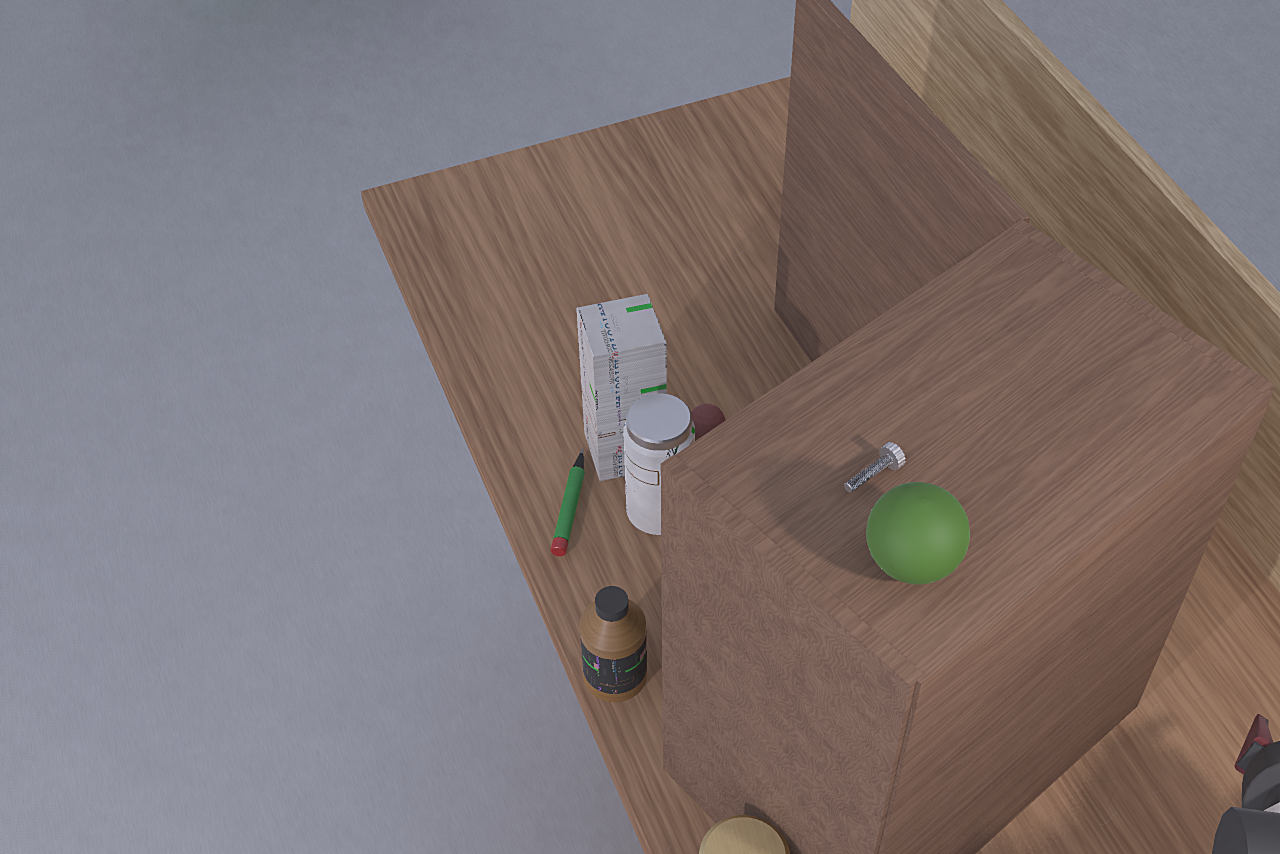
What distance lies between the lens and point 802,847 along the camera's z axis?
1.286 m

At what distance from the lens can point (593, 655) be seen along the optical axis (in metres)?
1.450

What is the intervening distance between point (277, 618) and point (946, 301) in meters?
1.527

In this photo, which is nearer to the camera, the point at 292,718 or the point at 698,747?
the point at 698,747

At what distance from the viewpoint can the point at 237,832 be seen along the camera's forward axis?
223.0 centimetres

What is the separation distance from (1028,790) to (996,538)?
16.18 inches

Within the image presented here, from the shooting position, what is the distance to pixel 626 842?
2.211 meters

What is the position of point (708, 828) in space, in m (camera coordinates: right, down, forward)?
(0.061, 0.358, 1.417)

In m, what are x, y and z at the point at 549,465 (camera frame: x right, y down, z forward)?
(-0.096, 0.041, 1.690)

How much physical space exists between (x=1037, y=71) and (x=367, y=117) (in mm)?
1852

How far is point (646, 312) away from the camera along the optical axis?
156.4 cm

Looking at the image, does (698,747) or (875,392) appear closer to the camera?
(875,392)

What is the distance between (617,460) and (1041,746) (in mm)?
540

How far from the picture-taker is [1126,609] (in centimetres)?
124.2

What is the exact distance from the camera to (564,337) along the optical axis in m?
1.812

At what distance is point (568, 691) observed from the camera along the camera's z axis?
7.774ft

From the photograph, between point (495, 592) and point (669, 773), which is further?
point (495, 592)
